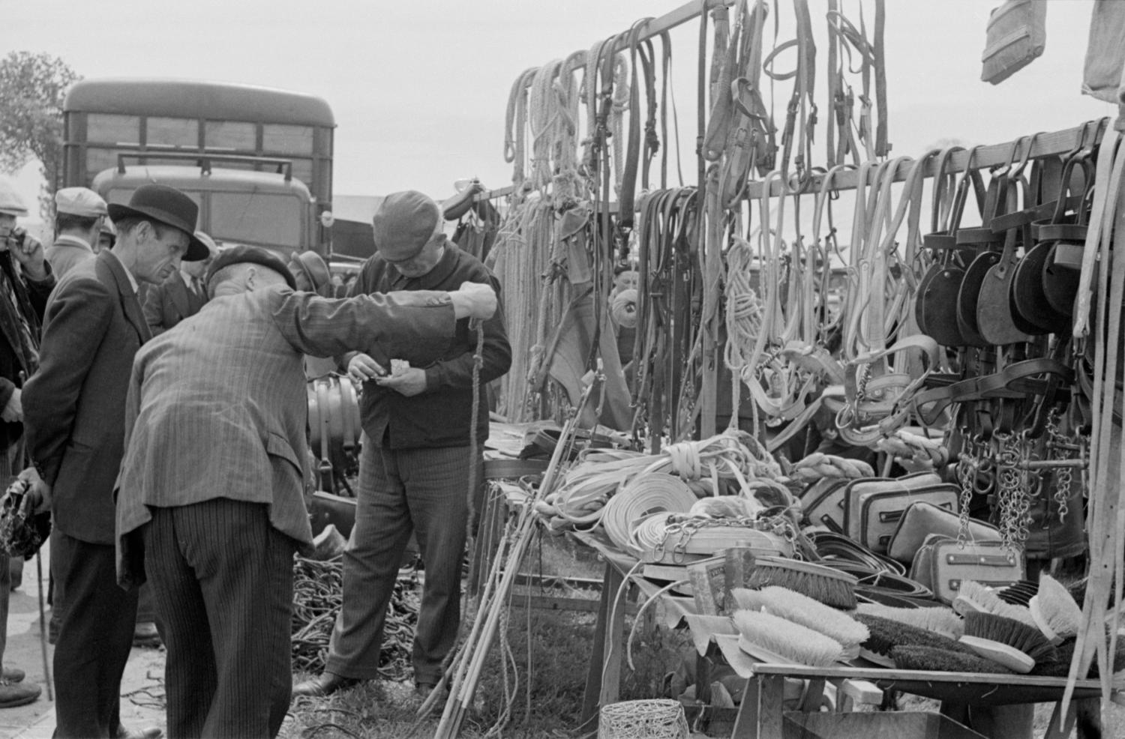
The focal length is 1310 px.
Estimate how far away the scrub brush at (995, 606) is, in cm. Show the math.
Opposite edges: (952, 604), (1032, 617)
Actual size parallel to the image plane ≈ 19.4 cm
Size in pixels = √((1032 − 952)² + (617 − 604)²) = 81 px
Distance = focal length × actual size / size in pixels = 1310 × 19.4 / 81 = 313.8 cm
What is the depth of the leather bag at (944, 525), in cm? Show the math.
Opposite edges: (887, 555), (996, 528)
Actual size parallel to the image plane ≈ 34.8 cm
Size in pixels = √((996 − 887)² + (555 − 528)²) = 112 px
Distance = focal length × actual size / size in pixels = 1310 × 34.8 / 112 = 407.0 cm
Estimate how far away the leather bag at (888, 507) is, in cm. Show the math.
Opposite edges: (842, 521), (958, 509)
Actual size parallel to the image plane ≈ 37.6 cm
Size in pixels = √((958 − 842)² + (521 − 509)²) = 117 px
Distance = focal length × actual size / size in pixels = 1310 × 37.6 / 117 = 421.0 cm
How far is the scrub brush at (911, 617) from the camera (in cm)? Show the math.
Opposite edges: (857, 604), (963, 630)
Actual size parallel to the image plane ≈ 26.2 cm
Size in pixels = √((963 − 857)² + (630 − 604)²) = 109 px
Distance = focal length × actual size / size in pixels = 1310 × 26.2 / 109 = 314.9 cm
